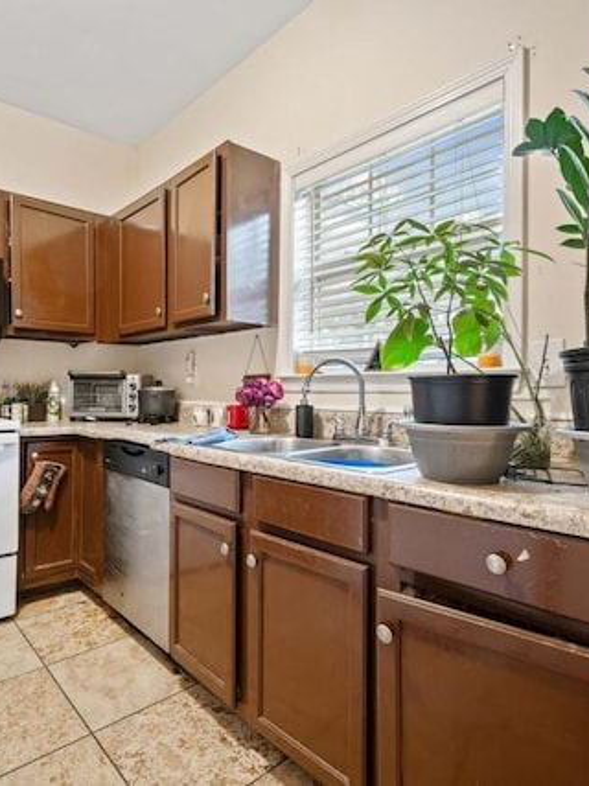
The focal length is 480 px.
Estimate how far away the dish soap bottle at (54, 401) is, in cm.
283.0
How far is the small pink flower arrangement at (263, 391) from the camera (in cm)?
207.4
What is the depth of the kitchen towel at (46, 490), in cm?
231.5
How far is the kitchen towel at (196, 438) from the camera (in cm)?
178.7
